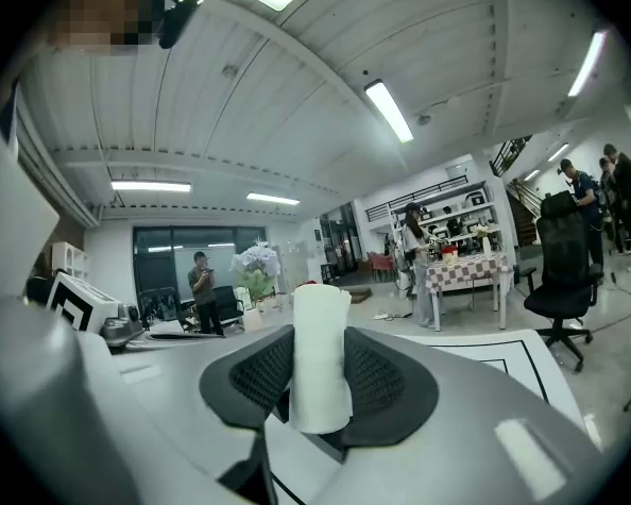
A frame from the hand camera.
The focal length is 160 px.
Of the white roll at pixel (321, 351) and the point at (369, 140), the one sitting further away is the point at (369, 140).
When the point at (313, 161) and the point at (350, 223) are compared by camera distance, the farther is the point at (350, 223).
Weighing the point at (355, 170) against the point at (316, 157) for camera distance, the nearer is the point at (316, 157).
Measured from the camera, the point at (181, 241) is 3.3 metres away.
